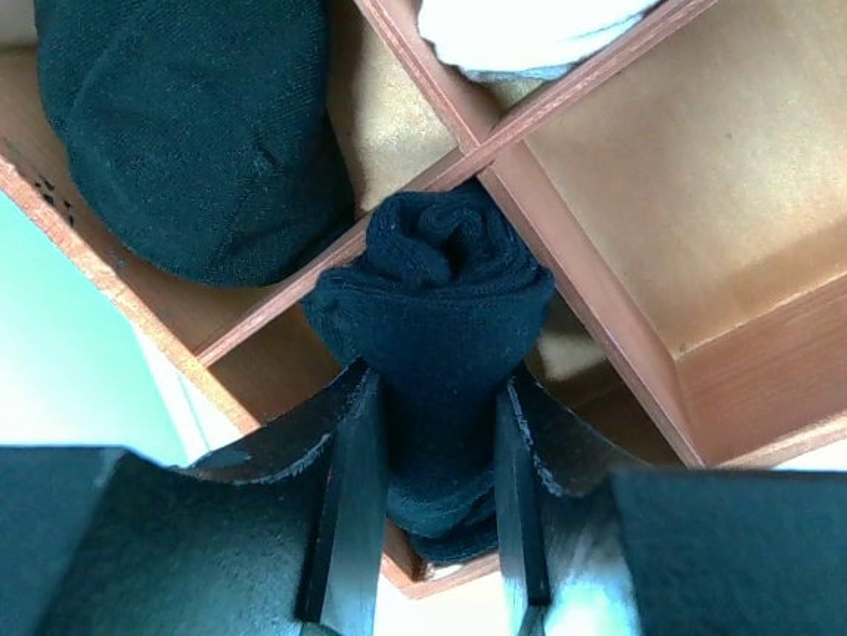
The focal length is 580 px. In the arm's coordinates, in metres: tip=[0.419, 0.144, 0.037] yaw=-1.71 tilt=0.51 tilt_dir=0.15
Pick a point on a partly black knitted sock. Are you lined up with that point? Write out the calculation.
Partly black knitted sock: pixel (440, 304)
Spot straight below the gripper: (447, 354)
Error right in the picture ≈ 0.005 m
Error up in the picture ≈ 0.028 m
Picture right, in the arm's axes = (cos(yaw), sin(yaw)) = (cos(-1.71), sin(-1.71)) = (-0.139, -0.990)
Picture up, in the arm's axes = (-sin(yaw), cos(yaw)) = (0.990, -0.139)
Move = error right * picture right + error up * picture up = 0.005 * (-0.139, -0.990) + 0.028 * (0.990, -0.139) = (0.027, -0.009) m
Target = tip + move = (0.419, 0.144) + (0.027, -0.009) = (0.446, 0.135) m
Length of the move = sqrt(0.027^2 + (-0.009)^2) = 0.028 m
Lined up (within 0.02 m)? 0.028 >= 0.02, so no
